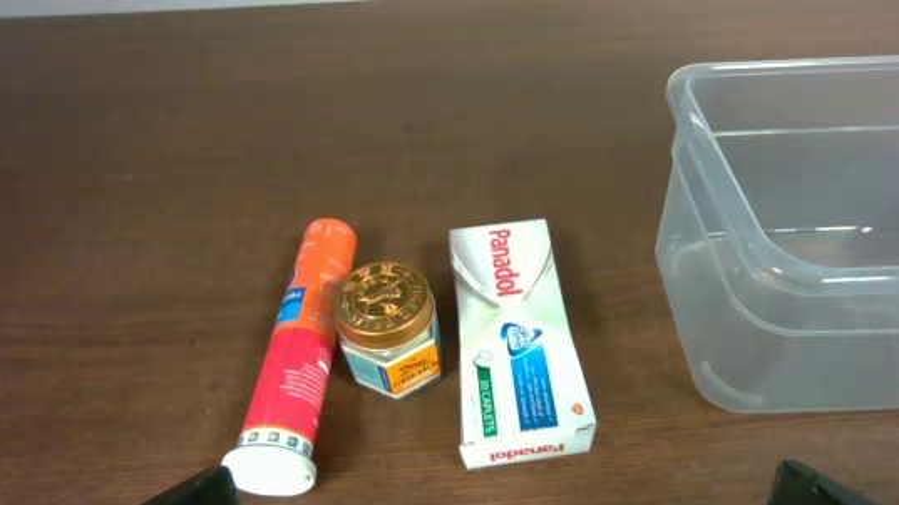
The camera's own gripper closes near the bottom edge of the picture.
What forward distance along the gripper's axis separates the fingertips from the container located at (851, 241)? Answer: 223 millimeters.
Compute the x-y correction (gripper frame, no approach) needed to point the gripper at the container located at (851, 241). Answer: It's 196 millimeters right and 33 millimeters down in the gripper's frame.
